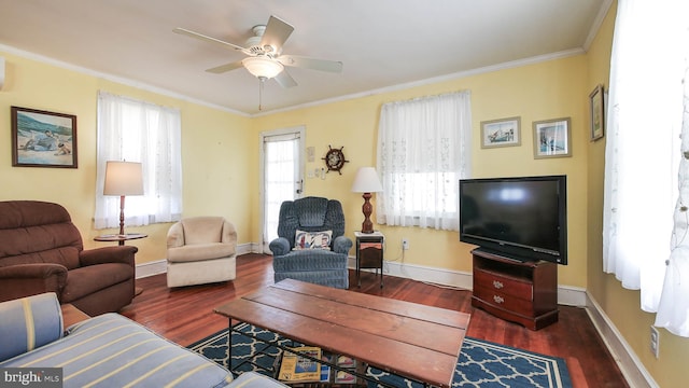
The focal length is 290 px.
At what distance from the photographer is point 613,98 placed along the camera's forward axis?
1794 mm

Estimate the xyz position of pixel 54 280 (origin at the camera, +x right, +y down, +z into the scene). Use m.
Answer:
(-2.05, 0.61, 2.04)

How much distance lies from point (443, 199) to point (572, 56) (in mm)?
1831

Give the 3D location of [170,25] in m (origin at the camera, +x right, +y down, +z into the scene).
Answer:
(-1.41, -1.37, 2.35)

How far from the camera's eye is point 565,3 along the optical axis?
2.08 m

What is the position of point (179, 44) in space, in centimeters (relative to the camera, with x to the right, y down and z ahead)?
(-152, -137, 265)

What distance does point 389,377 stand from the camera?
1.74 m

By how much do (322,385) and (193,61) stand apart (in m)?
3.19

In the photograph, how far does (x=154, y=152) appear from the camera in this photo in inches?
150

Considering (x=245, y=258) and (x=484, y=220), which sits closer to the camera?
(x=484, y=220)

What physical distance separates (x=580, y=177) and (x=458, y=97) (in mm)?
1451

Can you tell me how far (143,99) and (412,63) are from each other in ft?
11.1

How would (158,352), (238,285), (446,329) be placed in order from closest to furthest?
(158,352) → (446,329) → (238,285)

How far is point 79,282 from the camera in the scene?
2240mm

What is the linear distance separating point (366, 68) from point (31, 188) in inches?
144

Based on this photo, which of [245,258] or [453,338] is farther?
[245,258]

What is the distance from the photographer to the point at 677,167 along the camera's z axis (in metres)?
1.18

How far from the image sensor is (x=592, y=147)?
252 centimetres

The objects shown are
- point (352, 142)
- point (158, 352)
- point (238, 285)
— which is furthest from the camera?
point (352, 142)

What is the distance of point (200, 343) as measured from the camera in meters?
2.09

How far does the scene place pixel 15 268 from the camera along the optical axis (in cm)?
201

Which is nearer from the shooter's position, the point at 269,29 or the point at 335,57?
the point at 269,29

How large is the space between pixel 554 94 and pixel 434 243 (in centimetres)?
197
